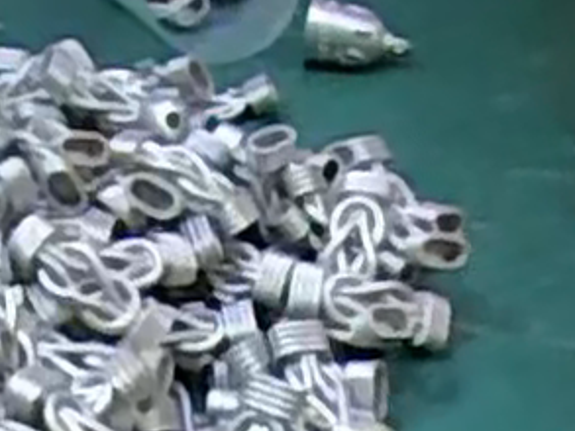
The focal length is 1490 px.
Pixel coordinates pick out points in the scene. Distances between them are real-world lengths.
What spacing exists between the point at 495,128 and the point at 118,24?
160 millimetres

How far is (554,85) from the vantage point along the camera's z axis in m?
0.522

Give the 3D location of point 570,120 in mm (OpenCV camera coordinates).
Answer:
(95, -32, 505)

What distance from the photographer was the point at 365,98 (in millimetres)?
518

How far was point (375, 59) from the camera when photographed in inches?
20.93

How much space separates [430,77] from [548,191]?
7.8cm

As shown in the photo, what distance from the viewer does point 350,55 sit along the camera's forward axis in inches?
20.86

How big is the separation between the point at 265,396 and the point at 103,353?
4.5cm

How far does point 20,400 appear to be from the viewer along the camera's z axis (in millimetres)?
334

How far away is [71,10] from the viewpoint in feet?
1.925

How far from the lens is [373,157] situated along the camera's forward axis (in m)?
0.465

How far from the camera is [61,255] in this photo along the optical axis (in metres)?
0.378

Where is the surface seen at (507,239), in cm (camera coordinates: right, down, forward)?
(6.5, 0.7, 44.7)

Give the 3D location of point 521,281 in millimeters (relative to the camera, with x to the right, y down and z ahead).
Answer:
(67, 19, 434)

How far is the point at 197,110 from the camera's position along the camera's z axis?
460 mm

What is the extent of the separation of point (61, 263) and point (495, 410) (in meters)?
0.119
